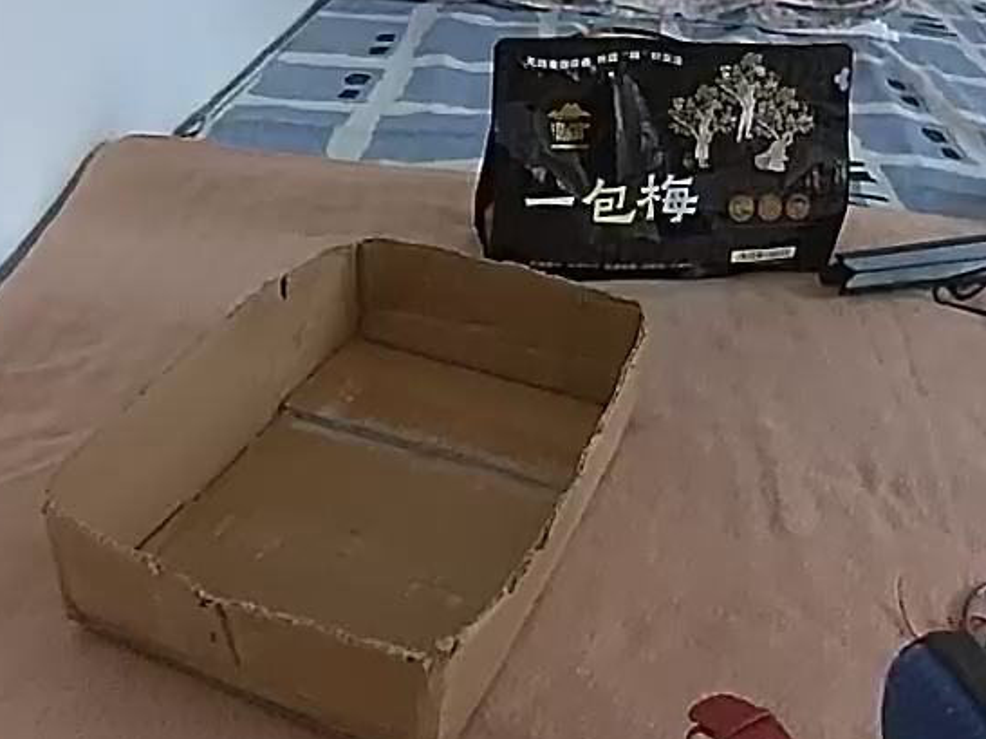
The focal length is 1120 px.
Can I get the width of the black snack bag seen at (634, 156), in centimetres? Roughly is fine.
15 cm

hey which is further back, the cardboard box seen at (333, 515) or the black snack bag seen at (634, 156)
the black snack bag

